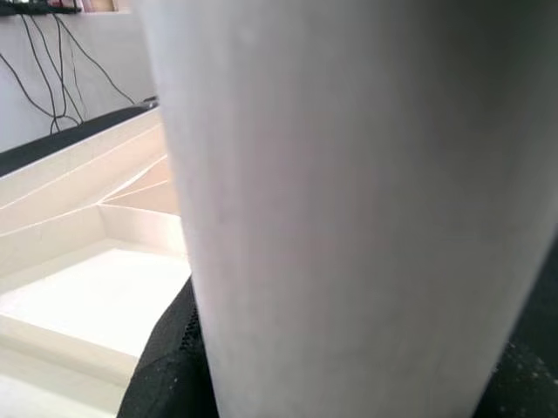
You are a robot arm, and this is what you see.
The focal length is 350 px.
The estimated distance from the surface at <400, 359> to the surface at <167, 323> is 4.2 cm.
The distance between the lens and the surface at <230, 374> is 6.3 cm.
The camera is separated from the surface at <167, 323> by 6.8 cm.
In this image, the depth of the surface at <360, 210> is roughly 4.8 cm.
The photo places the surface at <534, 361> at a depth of 6.3 cm.
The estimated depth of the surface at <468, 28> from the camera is 4.0 cm.
